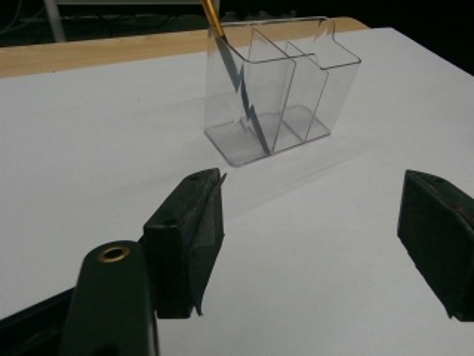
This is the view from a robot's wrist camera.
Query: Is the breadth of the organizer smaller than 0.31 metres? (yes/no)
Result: Yes
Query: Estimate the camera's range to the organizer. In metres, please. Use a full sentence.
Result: In camera coordinates, the organizer has a depth of 0.24 metres.
